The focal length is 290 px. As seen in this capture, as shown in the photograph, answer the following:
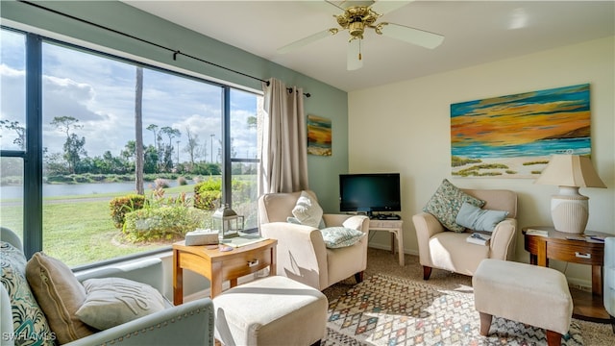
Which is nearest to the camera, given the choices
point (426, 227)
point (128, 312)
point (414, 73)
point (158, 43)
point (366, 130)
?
point (128, 312)

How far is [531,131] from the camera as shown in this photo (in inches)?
120

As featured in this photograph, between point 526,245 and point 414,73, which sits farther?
point 414,73

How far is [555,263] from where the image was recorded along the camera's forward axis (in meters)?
2.96

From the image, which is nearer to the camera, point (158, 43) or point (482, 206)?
point (158, 43)

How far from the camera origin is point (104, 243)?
7.01ft

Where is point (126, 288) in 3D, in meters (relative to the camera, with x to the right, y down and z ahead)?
(-0.80, 0.51, 1.28)

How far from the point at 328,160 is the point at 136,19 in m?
2.68

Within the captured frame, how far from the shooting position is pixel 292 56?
120 inches

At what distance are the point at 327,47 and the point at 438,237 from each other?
7.20 feet

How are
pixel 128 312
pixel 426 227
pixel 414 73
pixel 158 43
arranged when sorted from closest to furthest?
pixel 128 312, pixel 158 43, pixel 426 227, pixel 414 73

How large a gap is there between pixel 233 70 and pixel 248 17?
0.64 meters

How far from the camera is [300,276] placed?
252 cm

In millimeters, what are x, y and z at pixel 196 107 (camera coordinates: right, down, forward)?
(-1045, -620, 2723)

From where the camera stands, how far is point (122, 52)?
2.09 m

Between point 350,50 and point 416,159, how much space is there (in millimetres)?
2125

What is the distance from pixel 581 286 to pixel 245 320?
3.28m

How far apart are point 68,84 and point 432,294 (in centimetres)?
329

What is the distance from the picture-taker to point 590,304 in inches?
94.3

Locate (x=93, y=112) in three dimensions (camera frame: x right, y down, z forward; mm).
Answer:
(-1527, -429, 2064)

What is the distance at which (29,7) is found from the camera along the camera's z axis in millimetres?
1704

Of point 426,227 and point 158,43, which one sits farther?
point 426,227

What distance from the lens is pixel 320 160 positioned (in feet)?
13.0
